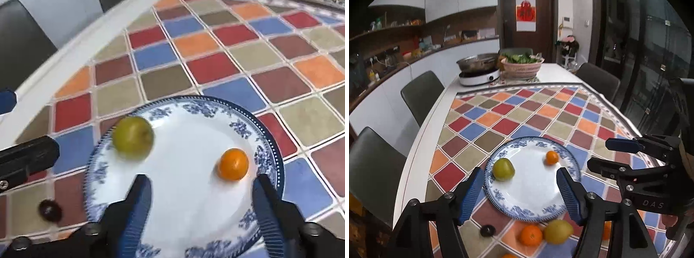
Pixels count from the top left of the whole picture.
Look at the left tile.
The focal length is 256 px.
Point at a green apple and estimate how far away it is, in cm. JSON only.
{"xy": [133, 137], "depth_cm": 26.3}
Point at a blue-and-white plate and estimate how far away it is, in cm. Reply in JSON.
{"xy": [198, 103], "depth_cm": 32.6}
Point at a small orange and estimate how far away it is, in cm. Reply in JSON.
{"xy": [233, 164], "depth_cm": 24.8}
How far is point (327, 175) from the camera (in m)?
0.25
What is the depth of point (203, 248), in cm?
20.9
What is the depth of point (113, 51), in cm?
45.5
